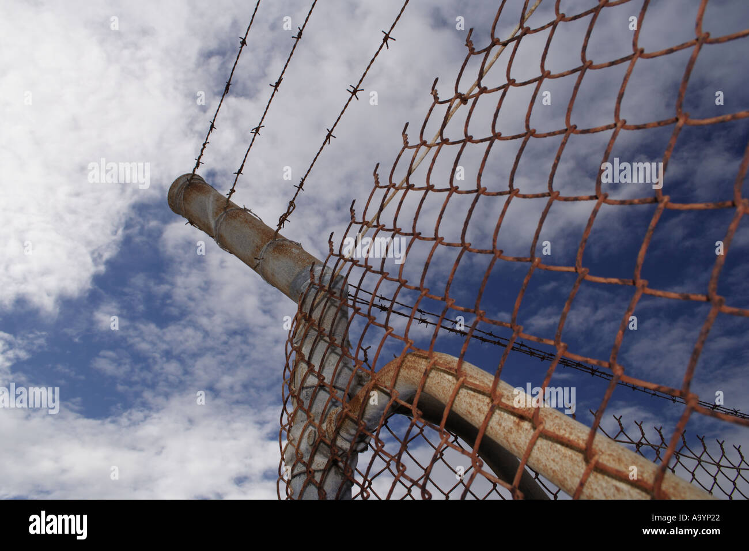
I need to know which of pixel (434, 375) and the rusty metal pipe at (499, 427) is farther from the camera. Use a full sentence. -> Of pixel (434, 375) and the rusty metal pipe at (499, 427), the one farther from the camera is pixel (434, 375).
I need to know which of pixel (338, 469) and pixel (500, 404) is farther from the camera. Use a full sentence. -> Of pixel (338, 469) and pixel (500, 404), the one farther from the camera is pixel (338, 469).
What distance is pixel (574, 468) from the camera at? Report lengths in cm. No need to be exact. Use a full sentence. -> Measured from the camera, pixel (574, 468) is 43 cm away.
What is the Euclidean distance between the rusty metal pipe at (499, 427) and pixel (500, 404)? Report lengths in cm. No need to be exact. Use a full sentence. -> Measured in 3D, the distance from the rusty metal pipe at (499, 427) to pixel (500, 404) is 2 cm.
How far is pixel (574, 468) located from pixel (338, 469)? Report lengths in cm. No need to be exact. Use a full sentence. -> distance from pixel (574, 468) to pixel (338, 469) is roughly 37 cm
